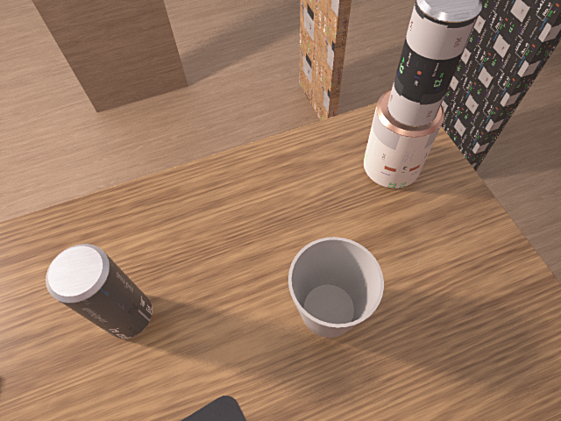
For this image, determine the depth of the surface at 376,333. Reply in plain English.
It's roughly 45.4 centimeters from the lens.
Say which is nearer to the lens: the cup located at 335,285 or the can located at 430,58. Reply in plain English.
I'd say the can.
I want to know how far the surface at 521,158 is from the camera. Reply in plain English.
Depth: 161.5 centimeters.
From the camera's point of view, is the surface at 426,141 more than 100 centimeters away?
No.
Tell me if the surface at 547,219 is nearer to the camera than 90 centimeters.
No.
